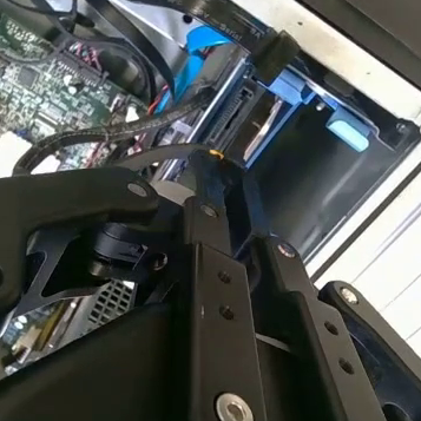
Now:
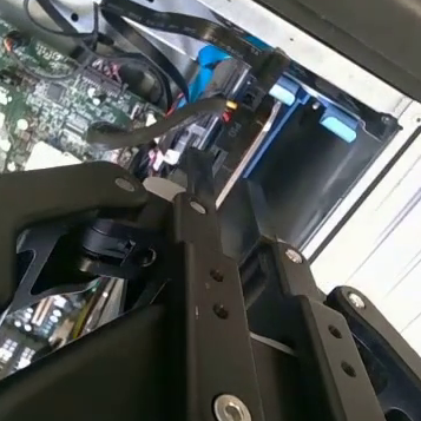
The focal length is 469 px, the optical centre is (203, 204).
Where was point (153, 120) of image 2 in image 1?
[135, 115]
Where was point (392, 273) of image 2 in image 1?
[385, 290]
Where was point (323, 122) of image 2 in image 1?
[330, 126]
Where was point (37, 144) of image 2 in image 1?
[4, 134]
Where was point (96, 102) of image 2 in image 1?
[72, 90]
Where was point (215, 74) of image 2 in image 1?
[205, 66]
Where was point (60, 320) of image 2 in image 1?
[26, 326]
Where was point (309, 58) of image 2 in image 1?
[320, 48]
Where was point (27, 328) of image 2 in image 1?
out of view
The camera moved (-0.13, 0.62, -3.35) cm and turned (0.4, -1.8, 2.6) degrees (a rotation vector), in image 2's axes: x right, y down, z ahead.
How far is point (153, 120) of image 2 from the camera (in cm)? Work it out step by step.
Match in image 1: (135, 115)
Lens distortion: small
Without the rotation = (135, 115) rotated by (-0.4, 1.8, -2.6) degrees = (146, 122)
Shift in x = 146 − 153 = -7 px, too small to triangulate
Depth ≈ 35.6 cm
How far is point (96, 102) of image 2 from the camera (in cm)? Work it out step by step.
Match in image 1: (72, 90)
Lens distortion: small
Without the rotation = (72, 90) rotated by (-0.4, 1.8, -2.6) degrees = (83, 100)
Shift in x = 83 − 96 = -13 px
Pixels from centre = 83 − 203 = -120 px
Depth = (focal length × move right − pixels from centre × move ahead) ÷ shift = (469 × (-0.13) − (-120) × (-3.35)) ÷ (-13) = (-60.97 − 402) ÷ (-13) = -462.97 ÷ (-13) = 35.6 cm
